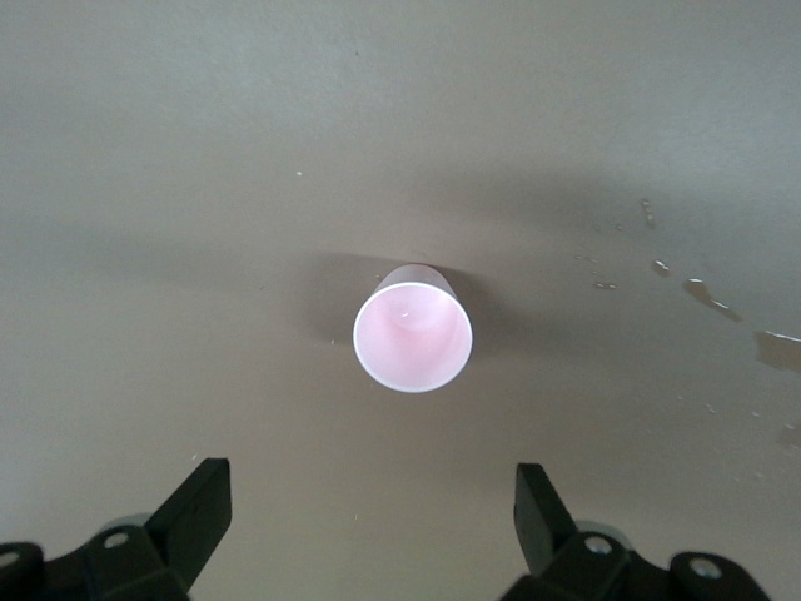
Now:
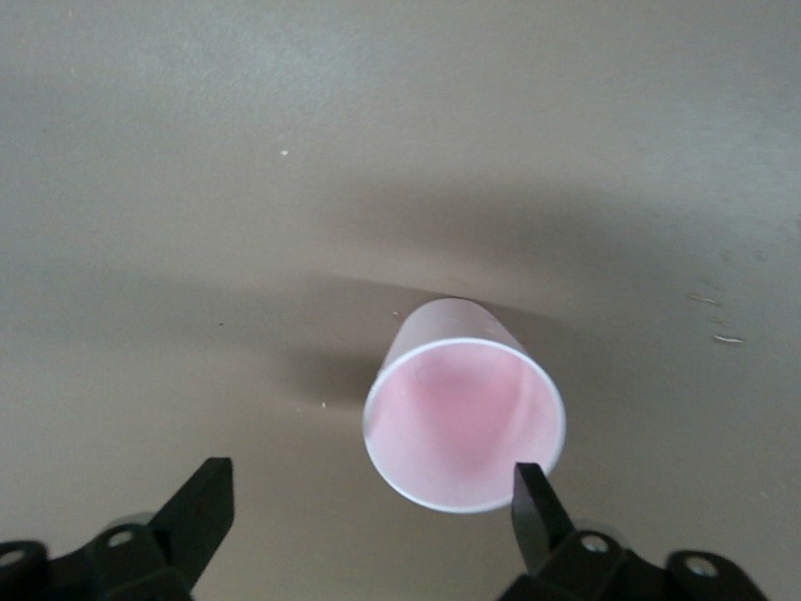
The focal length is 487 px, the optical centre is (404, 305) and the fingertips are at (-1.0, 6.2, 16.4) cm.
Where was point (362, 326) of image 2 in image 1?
[351, 286]
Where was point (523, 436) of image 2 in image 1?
[453, 352]
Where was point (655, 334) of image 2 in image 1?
[556, 284]
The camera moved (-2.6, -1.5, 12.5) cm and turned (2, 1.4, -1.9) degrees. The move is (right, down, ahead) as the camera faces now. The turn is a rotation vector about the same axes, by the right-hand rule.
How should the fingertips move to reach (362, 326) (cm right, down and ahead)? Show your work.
Match in image 1: (351, 286)
Lens distortion: small
Corrected for the turn = (351, 286) rotated by (-2, -1.4, 1.9) degrees = (339, 301)
Parallax in y = 301 - 326 = -25 px
Pixels from centre = 301 - 305 = -4 px
Depth = (focal length * move down - pixels from centre * move ahead) / parallax = (487 * (-1.5) - (-4) * 12.5) / (-25) = (-730.5 - (-50)) / (-25) = -680.5 / (-25) = 27.2 cm
Right of the camera = (x - centre x) * depth / focal length = (362 - 404) * 27.2 / 487 = -2.3 cm
Down from the camera = (y - centre y) * depth / focal length = (326 - 305) * 27.2 / 487 = 1.2 cm
From the fingertips = (right, down, depth) - fingertips = (-2.3, 1.2, 27.2) - (-1.0, 6.2, 16.4) = (-1.3, -5.0, 10.8) cm
Would the fingertips close on that exact spot? no
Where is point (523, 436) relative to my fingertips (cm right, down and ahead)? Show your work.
Match in image 1: (453, 352)
Lens distortion: small
Corrected for the turn = (453, 352) rotated by (-2, -1.4, 1.9) degrees = (439, 371)
Parallax in x = 439 - 523 = -84 px
Pixels from centre = 439 - 404 = 35 px
Depth = (focal length * move right - pixels from centre * move ahead) / parallax = (487 * (-2.6) - 35 * 12.5) / (-84) = (-1266.2 - 437.5) / (-84) = -1703.7 / (-84) = 20.3 cm
Right of the camera = (x - centre x) * depth / focal length = (523 - 404) * 20.3 / 487 = 5.0 cm
Down from the camera = (y - centre y) * depth / focal length = (436 - 305) * 20.3 / 487 = 5.5 cm
From the fingertips = (right, down, depth) - fingertips = (5.0, 5.5, 20.3) - (-1.0, 6.2, 16.4) = (6.0, -0.7, 3.9) cm
Would the fingertips close on that exact spot? no
